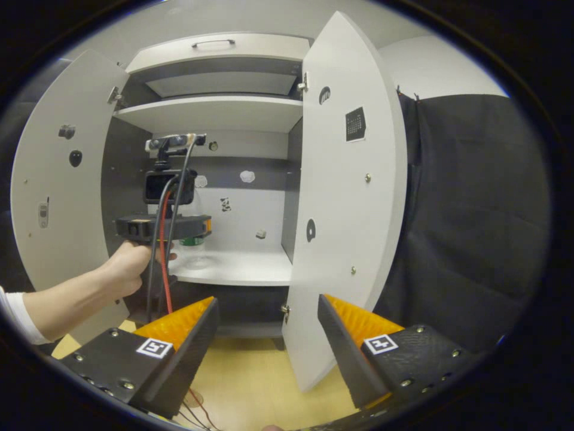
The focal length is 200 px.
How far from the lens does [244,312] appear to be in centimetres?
55.1

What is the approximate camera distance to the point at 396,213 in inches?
5.49

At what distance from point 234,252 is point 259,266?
11.4 centimetres

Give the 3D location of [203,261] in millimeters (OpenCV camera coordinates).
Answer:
(-215, 138, 453)

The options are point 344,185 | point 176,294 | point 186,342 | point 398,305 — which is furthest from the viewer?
point 398,305

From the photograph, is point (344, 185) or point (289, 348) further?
point (289, 348)

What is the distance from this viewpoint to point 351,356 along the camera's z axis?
0.226 ft

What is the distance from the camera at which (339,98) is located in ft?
0.689

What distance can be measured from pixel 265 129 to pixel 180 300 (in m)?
0.732

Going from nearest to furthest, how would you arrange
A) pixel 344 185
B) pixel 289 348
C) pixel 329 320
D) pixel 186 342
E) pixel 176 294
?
pixel 186 342 < pixel 329 320 < pixel 344 185 < pixel 289 348 < pixel 176 294

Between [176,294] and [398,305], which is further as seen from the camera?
[398,305]

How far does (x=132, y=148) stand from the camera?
1.338 feet

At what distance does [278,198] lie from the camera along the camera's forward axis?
654 millimetres

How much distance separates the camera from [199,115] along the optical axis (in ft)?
1.367

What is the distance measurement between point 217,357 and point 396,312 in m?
0.997

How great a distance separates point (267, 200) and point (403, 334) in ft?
1.994

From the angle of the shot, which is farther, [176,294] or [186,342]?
[176,294]

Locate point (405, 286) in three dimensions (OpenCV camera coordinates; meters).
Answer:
(0.672, 0.432, 0.850)

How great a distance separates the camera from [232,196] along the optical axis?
0.621m

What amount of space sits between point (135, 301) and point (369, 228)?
0.682 meters

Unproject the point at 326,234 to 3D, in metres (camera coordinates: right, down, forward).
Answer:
(0.056, 0.031, 0.265)

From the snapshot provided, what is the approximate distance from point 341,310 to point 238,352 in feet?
1.884

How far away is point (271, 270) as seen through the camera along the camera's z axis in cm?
46.0
